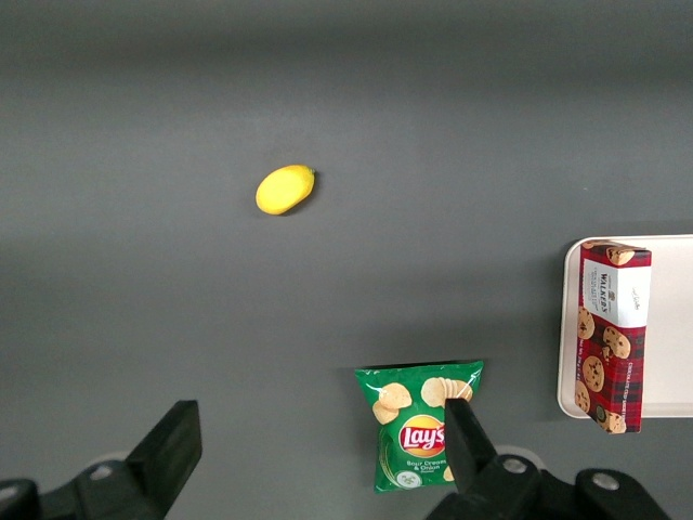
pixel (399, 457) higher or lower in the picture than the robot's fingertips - lower
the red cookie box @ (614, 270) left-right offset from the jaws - 315 mm right
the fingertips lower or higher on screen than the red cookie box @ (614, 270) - lower
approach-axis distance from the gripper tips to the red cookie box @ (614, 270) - 313 mm
